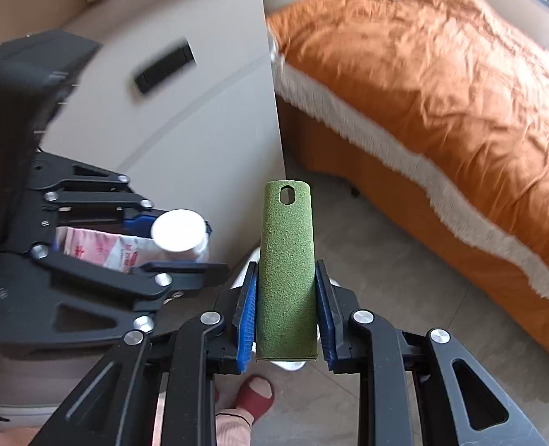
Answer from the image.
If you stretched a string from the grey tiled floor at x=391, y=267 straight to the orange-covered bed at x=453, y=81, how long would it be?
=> Just about 60.4 cm.
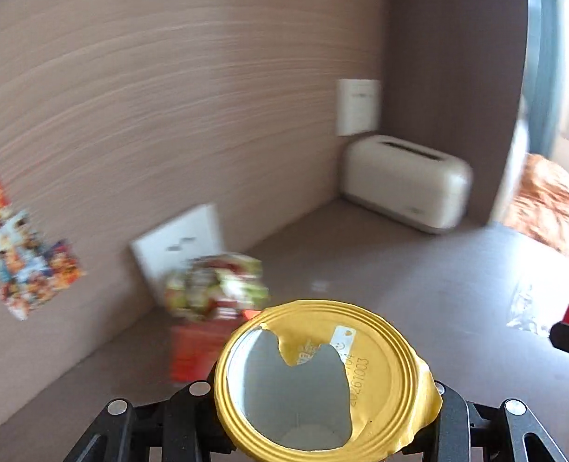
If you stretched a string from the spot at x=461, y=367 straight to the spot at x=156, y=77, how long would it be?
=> Just about 35.4 cm.
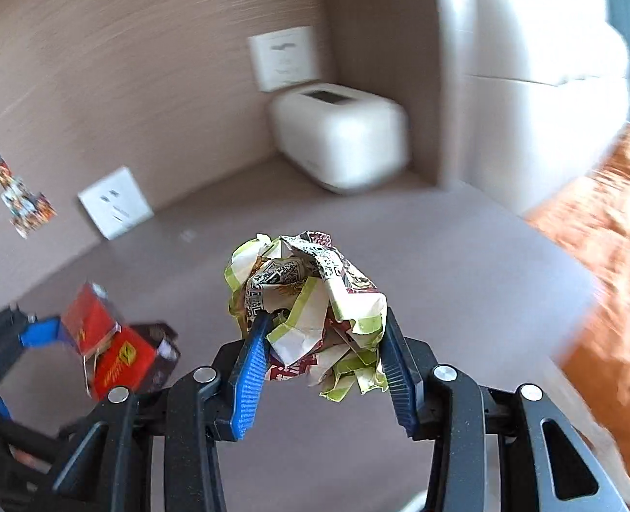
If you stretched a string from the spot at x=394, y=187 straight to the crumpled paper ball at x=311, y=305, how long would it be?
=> Just about 26.4 cm.
